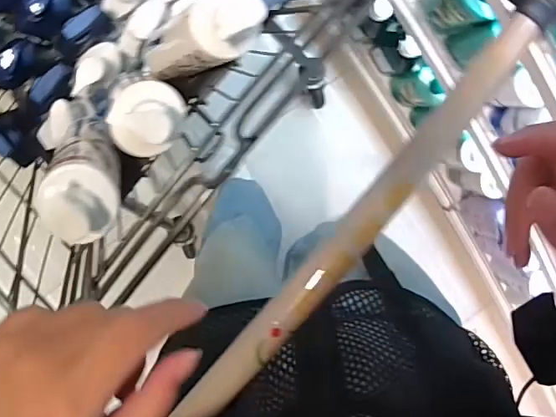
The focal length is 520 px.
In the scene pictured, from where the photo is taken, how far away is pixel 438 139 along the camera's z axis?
331mm

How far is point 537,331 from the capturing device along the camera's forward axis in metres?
0.267

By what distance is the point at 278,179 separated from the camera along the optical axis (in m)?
1.531

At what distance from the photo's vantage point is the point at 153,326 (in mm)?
182

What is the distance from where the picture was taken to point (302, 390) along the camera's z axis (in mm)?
330

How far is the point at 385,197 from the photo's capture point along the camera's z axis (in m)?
0.335

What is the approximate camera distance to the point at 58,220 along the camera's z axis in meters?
0.393
